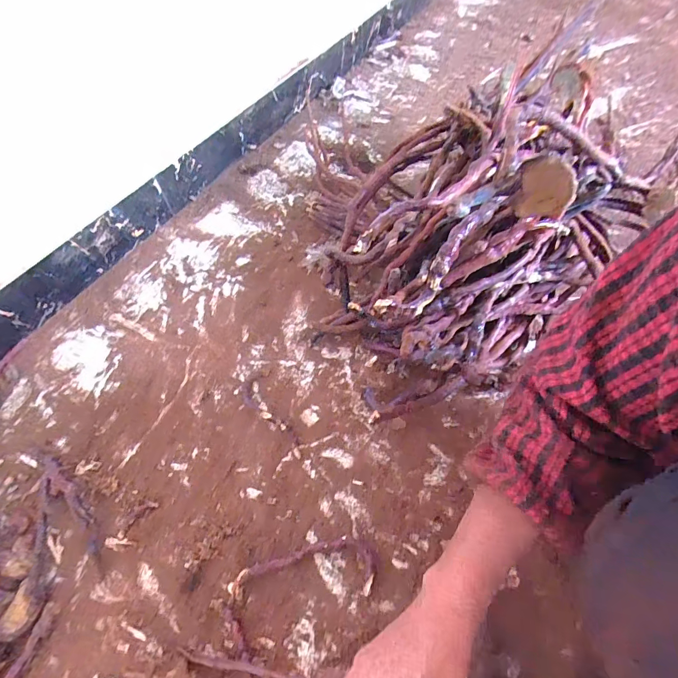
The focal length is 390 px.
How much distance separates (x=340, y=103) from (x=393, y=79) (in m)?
0.22

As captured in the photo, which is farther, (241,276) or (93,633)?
(241,276)

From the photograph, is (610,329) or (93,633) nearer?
(610,329)

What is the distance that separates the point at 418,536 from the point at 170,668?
0.950 feet

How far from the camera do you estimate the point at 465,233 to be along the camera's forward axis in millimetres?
460

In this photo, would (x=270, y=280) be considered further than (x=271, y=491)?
Yes

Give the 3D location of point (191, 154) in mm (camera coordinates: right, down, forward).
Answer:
(-297, -372, 777)

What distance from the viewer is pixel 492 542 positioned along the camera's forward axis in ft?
0.94

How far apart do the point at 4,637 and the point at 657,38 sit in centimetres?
197.8

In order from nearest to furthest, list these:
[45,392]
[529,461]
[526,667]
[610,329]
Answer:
[610,329] → [529,461] → [526,667] → [45,392]

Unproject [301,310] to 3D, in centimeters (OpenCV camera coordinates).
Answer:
(-6.4, -4.9, 65.2)

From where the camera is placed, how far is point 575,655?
38.9 cm

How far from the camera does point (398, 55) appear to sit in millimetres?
1226

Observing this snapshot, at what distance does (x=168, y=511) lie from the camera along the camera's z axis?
0.48 m

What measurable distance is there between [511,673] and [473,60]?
1.49m

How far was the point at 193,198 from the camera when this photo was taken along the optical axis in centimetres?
82.4

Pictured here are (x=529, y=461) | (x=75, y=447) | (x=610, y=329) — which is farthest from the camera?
(x=75, y=447)

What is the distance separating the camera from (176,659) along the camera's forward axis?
1.292ft

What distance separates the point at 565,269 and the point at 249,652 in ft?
1.96

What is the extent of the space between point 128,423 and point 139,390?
5.2cm

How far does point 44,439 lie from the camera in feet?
1.80

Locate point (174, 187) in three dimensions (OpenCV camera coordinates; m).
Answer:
(-0.331, -0.303, 0.773)

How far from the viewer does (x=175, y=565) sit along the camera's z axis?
1.476 ft
